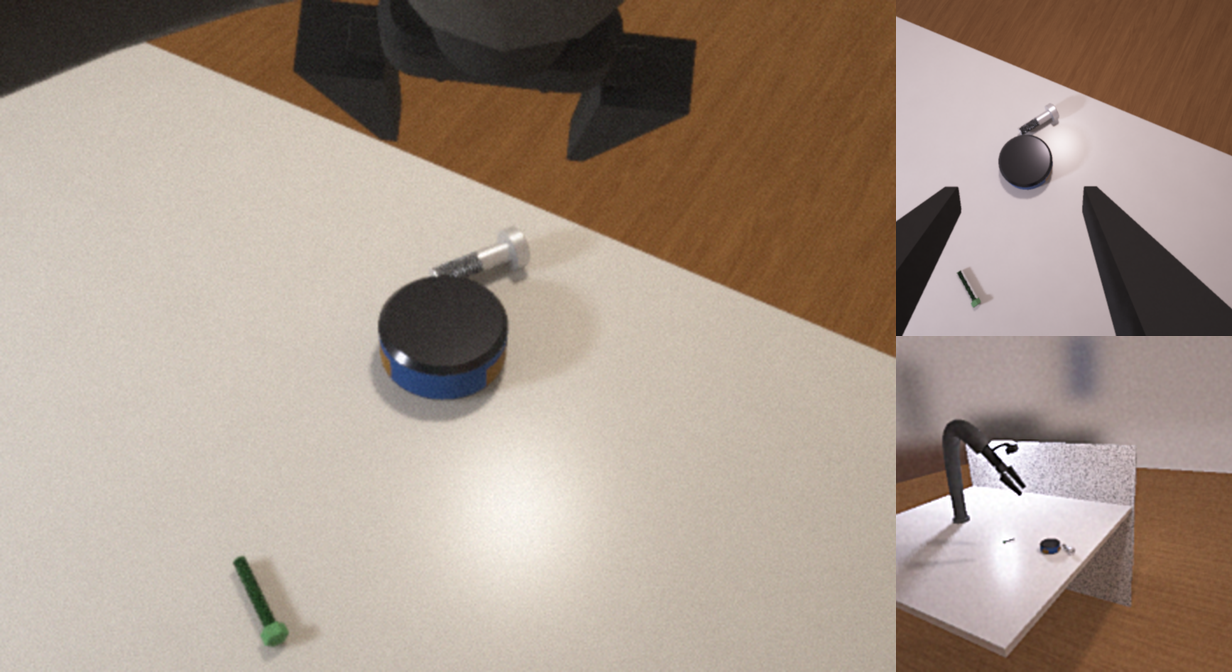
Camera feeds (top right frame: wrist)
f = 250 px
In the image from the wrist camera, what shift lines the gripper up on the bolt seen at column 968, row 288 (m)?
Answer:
left by 0.095 metres, down by 0.236 metres
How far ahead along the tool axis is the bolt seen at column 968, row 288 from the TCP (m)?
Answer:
0.150 metres
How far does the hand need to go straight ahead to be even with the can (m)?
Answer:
0.231 metres
